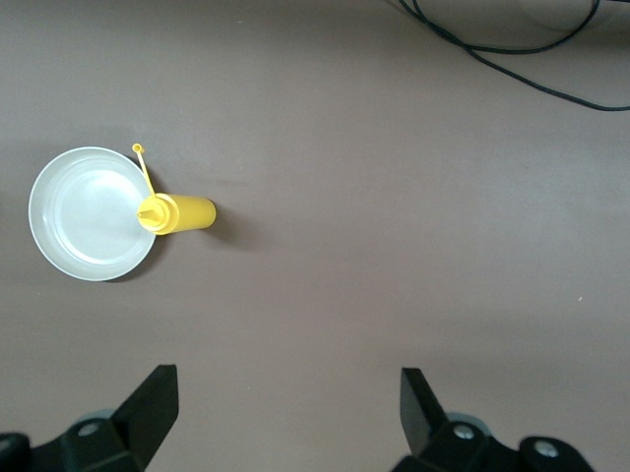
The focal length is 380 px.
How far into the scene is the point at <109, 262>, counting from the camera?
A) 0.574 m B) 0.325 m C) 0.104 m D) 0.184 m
A
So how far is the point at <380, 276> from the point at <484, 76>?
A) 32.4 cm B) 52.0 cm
A
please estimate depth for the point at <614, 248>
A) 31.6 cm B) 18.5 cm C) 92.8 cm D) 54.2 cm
D
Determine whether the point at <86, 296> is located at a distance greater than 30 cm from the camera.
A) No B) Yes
B
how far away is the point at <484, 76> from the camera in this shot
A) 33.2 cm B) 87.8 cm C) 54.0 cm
C
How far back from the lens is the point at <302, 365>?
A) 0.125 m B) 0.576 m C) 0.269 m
B
